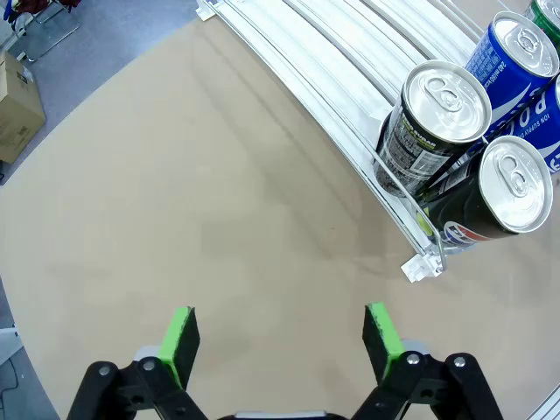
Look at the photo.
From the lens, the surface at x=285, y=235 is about 26.6 centimetres away.
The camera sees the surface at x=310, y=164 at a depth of 27.4 centimetres.
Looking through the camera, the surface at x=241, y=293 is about 26.1 centimetres away.
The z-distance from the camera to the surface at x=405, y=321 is 24.1 centimetres.
